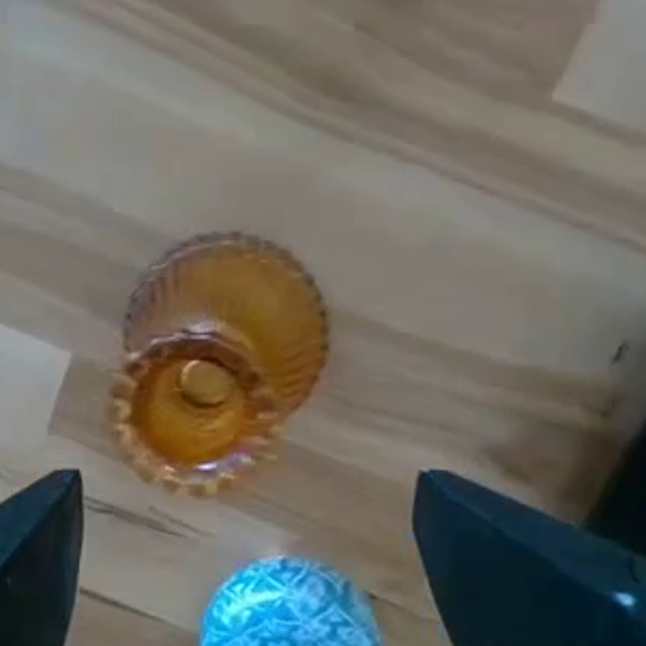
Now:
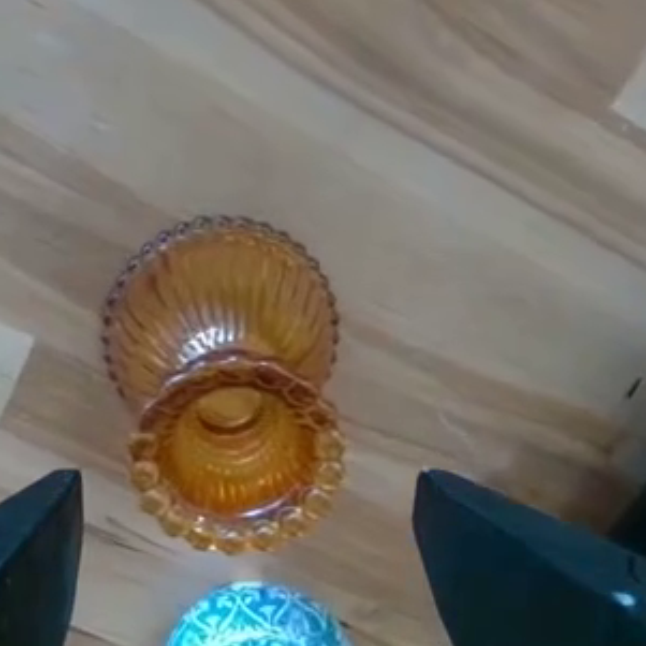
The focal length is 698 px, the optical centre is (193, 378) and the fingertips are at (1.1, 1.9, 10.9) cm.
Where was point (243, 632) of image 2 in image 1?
[262, 594]
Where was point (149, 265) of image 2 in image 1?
[154, 280]
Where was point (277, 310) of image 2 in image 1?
[262, 306]
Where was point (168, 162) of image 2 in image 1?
[165, 193]
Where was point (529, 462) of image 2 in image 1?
[528, 431]
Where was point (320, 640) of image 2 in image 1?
[333, 600]
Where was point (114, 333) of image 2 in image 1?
[133, 341]
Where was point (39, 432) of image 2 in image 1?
[80, 433]
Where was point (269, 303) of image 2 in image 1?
[254, 301]
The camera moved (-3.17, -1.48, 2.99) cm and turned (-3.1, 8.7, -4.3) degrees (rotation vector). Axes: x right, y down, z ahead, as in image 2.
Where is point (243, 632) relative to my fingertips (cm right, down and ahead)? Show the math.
Match in image 1: (262, 594)
Lens distortion: small
With the camera's turn undone = (262, 594) rotated by (3.1, -8.7, 4.3) degrees = (141, 553)
Shift in x = 141 − 243 = -102 px
Pixels from centre = 141 − 193 = -52 px
Depth = (focal length × move right − pixels from centre × move ahead) ÷ shift = (698 × (-3.17) − (-52) × 2.99) ÷ (-102) = (-2212.66 − (-155.48)) ÷ (-102) = -2057.18 ÷ (-102) = 20.2 cm
Right of the camera = (x − centre x) × depth ÷ focal length = (243 − 193) × 20.2 ÷ 698 = 1.4 cm
Down from the camera = (y − centre y) × depth ÷ focal length = (632 − 378) × 20.2 ÷ 698 = 7.4 cm
Offset = (right, down, depth) − fingertips = (1.4, 7.4, 20.2) − (1.1, 1.9, 10.9) = (0.3, 5.5, 9.3) cm
Between the fingers? no
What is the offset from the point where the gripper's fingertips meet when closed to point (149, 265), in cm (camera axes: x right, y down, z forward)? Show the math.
Match in image 1: (154, 280)
Lens distortion: small
With the camera's turn undone = (154, 280) rotated by (3.1, -8.7, 4.3) degrees = (54, 232)
Shift in x = 54 − 149 = -95 px
Pixels from centre = 54 − 193 = -139 px
Depth = (focal length × move right − pixels from centre × move ahead) ÷ shift = (698 × (-3.17) − (-139) × 2.99) ÷ (-95) = (-2212.66 − (-415.61)) ÷ (-95) = -1797.05 ÷ (-95) = 18.9 cm
Right of the camera = (x − centre x) × depth ÷ focal length = (149 − 193) × 18.9 ÷ 698 = -1.2 cm
Down from the camera = (y − centre y) × depth ÷ focal length = (265 − 378) × 18.9 ÷ 698 = -3.1 cm
Offset = (right, down, depth) − fingertips = (-1.2, -3.1, 18.9) − (1.1, 1.9, 10.9) = (-2.3, -5.0, 8.0) cm
Between the fingers? no
